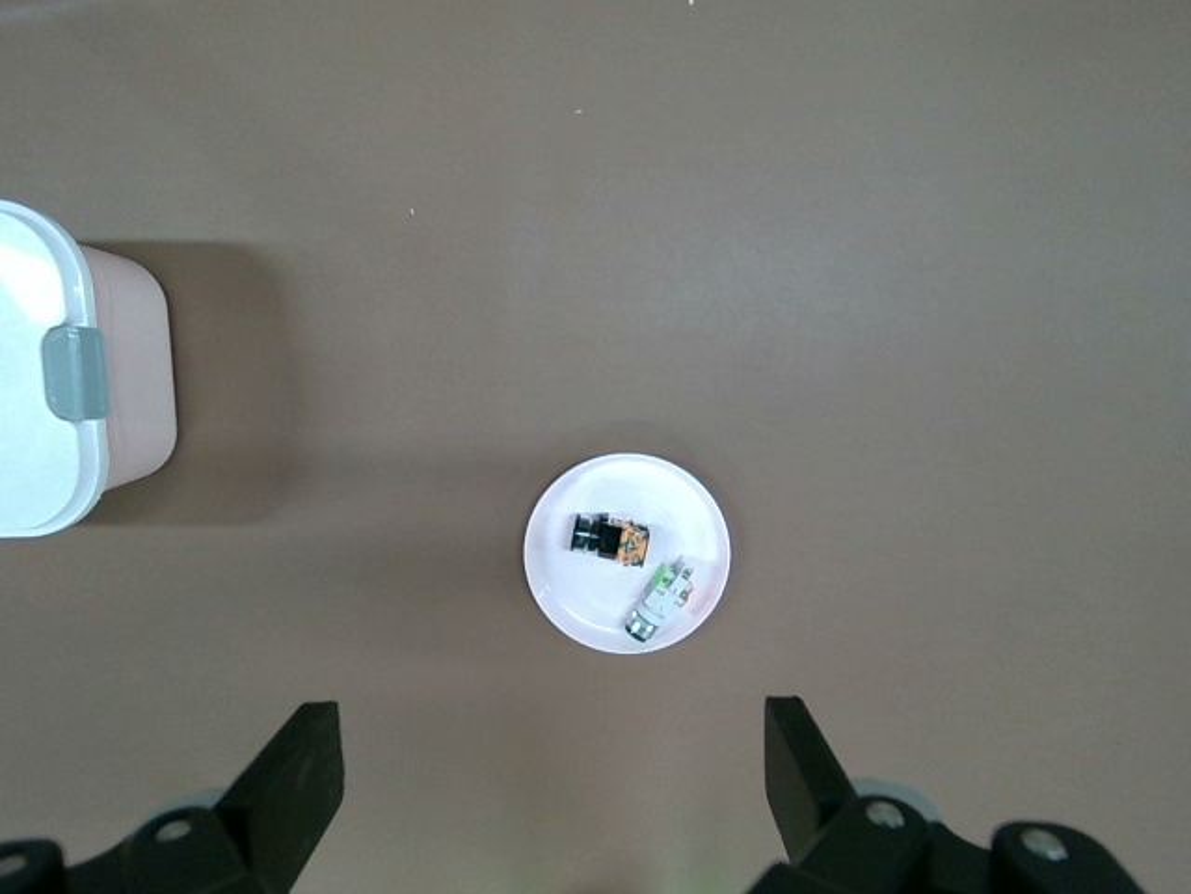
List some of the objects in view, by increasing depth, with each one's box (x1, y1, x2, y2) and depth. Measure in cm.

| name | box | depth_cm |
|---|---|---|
| clear plastic storage container | [0, 201, 177, 538] | 50.2 |
| white round plate | [523, 454, 731, 654] | 66.6 |

